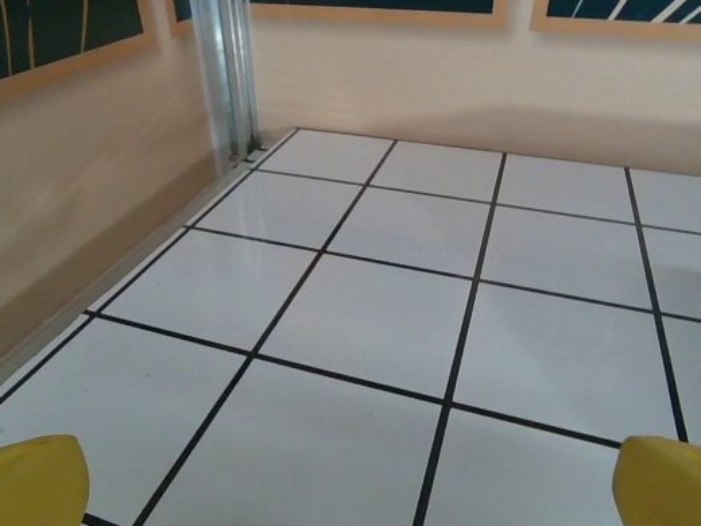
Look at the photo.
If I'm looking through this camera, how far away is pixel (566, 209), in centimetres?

Somewhere near 39.3 centimetres.

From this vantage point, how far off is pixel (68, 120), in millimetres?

Looks like 352 millimetres.

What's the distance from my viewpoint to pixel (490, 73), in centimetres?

Roughly 45.4 centimetres from the viewpoint.

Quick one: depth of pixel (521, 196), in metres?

About 0.411 metres from the camera.

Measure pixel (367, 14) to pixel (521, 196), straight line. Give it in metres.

~0.206 metres

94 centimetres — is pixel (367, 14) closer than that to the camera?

Yes

